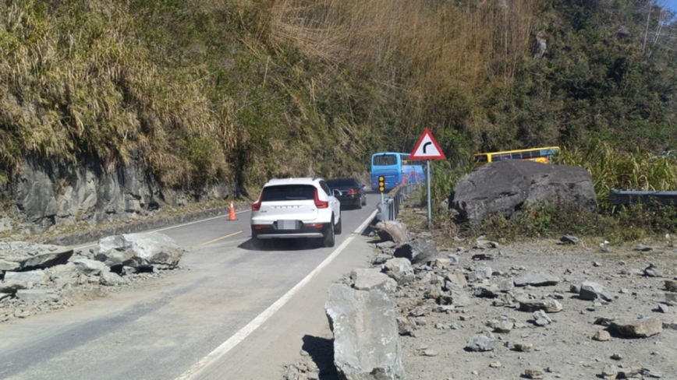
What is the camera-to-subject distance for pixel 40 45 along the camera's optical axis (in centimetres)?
1800

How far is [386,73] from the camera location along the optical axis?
164 feet

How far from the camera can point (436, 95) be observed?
49.5 metres

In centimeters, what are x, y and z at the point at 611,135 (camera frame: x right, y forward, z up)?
(1820, 4100, 366)

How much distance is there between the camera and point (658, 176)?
16219 mm

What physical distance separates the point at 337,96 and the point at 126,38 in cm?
2302

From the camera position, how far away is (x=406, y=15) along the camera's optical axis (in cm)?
5044

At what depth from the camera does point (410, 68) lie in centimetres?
5006

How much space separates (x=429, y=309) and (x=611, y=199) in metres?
8.84

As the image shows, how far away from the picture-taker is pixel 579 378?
5305 millimetres

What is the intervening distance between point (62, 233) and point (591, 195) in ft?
46.0

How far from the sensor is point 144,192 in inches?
890

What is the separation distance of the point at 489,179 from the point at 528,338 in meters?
9.28

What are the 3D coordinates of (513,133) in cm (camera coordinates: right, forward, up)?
(1397, 4912, 451)

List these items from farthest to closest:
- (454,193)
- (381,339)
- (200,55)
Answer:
(200,55) > (454,193) > (381,339)

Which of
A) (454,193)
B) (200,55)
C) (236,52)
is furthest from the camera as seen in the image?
(236,52)

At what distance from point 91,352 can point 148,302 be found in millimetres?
2439

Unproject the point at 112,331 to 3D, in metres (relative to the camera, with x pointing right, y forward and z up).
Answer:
(-2.71, 7.39, -1.70)

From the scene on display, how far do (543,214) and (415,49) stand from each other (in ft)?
123

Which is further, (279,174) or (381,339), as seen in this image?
(279,174)

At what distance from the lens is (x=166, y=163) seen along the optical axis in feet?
77.0

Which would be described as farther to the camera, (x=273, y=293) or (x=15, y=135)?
(x=15, y=135)

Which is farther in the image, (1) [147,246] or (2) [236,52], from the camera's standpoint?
(2) [236,52]
